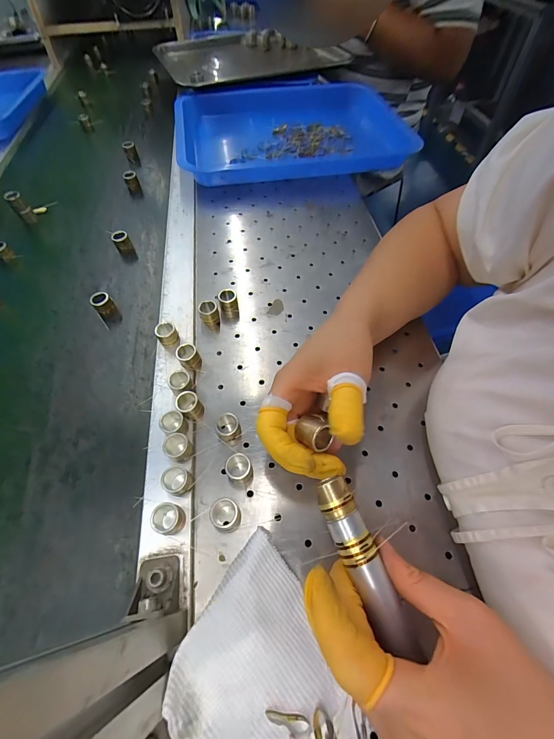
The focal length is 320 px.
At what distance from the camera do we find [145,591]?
0.225 metres

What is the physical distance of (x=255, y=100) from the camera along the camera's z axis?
0.640 metres

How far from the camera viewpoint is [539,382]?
0.628 ft

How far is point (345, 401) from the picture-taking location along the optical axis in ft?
0.633

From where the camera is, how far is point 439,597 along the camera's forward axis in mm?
163

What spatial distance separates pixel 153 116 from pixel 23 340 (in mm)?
599

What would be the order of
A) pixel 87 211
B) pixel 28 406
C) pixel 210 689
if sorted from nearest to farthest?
pixel 210 689
pixel 28 406
pixel 87 211

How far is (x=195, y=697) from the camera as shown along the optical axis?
0.173m

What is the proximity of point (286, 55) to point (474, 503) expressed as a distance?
1039mm

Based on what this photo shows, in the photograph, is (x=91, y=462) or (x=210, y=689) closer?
(x=210, y=689)

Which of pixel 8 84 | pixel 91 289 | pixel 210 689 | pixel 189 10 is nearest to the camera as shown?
pixel 210 689

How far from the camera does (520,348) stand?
20.3 centimetres

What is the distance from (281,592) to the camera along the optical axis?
21.0 centimetres

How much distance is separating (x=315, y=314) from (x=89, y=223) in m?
0.386

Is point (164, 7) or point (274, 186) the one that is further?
point (164, 7)

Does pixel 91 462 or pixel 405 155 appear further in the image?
pixel 405 155

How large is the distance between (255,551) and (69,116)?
961 mm

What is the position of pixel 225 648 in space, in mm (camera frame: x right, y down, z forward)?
(-29, 160, 186)

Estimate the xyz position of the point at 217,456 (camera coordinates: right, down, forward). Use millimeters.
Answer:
(-51, 74, 274)

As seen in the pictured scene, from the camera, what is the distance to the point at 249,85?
0.631m

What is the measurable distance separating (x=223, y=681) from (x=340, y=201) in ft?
1.791

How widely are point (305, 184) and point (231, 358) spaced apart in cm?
35.9

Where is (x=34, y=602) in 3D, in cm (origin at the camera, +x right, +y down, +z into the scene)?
(-17.4, 16.6, 23.0)
